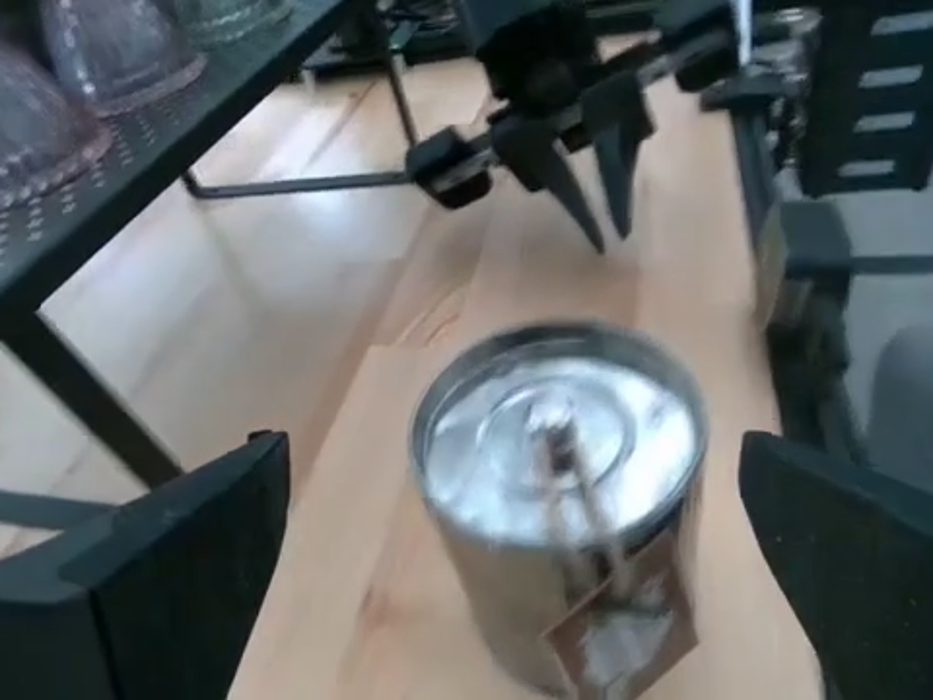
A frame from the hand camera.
The forward distance from the fingertips along the gripper's axis to the holder located at <560, 467> is 3.5 cm.
Depth aside, aligning with the holder located at <560, 467> needs a move of 1.2 cm to the right and 2.1 cm down.
